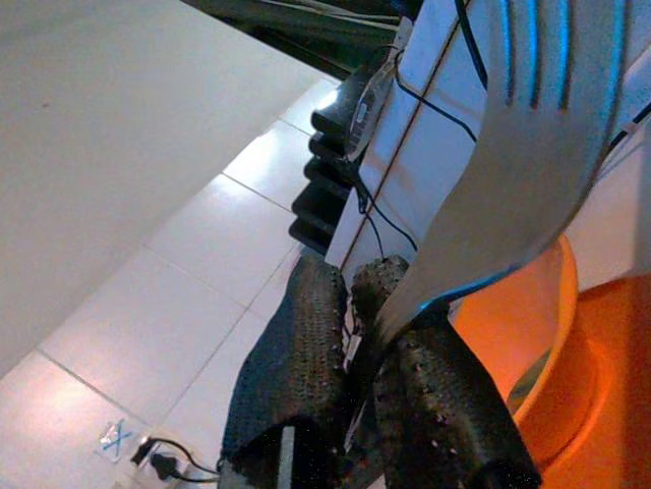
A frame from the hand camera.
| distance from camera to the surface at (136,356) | 30.9 in. |
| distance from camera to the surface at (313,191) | 33.0 in. |
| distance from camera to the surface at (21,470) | 25.7 in. |
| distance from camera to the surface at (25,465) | 25.9 in. |
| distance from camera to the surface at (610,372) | 9.6 in. |
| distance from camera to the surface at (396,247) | 28.1 in. |
